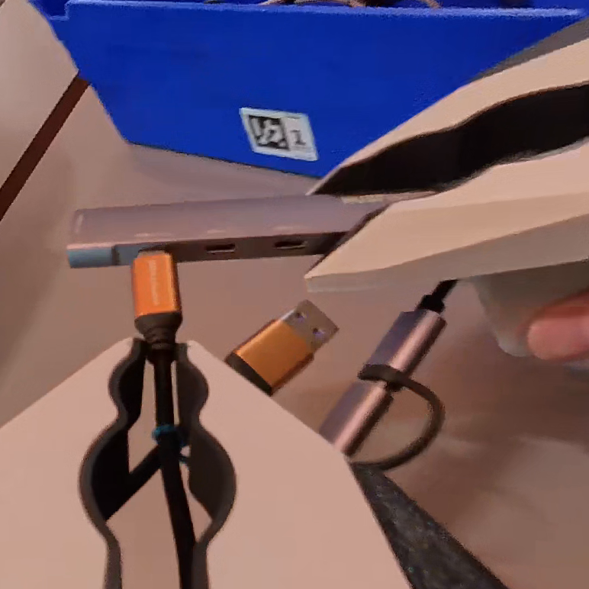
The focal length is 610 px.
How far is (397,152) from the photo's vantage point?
0.622 ft

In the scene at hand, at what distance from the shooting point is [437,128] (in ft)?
0.622

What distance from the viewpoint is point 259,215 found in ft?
0.566

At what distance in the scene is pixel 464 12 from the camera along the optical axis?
0.257m

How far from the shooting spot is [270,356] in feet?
0.509

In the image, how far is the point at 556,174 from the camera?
0.525 feet

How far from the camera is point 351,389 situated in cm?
16.6

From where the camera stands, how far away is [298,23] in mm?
288
